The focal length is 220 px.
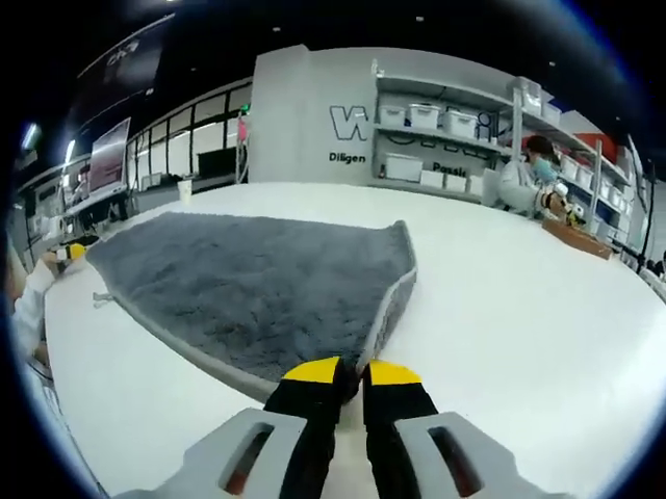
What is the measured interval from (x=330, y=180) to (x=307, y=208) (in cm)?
233.4

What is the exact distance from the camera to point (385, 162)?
215.8cm

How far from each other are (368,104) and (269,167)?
1529mm

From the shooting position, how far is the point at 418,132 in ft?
5.632

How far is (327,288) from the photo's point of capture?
219 mm

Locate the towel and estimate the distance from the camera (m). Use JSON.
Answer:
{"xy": [250, 281], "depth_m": 0.214}

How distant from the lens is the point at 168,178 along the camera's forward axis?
2016 mm

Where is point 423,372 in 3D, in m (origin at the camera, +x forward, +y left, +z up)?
(0.138, -0.057, -0.083)

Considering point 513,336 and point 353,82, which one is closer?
point 513,336

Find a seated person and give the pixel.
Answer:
(526, 172)

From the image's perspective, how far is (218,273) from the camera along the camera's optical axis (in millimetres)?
217

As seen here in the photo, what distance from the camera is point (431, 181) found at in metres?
2.045

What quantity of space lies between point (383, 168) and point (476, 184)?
41.50 inches

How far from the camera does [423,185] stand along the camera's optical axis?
2038 mm

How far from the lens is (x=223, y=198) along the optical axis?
75.7cm

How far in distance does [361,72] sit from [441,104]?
3.525ft

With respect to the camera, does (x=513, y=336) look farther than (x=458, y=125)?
No

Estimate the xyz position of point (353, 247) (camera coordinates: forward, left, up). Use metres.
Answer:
(0.311, -0.012, 0.016)

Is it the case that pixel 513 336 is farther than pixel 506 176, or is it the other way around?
pixel 506 176
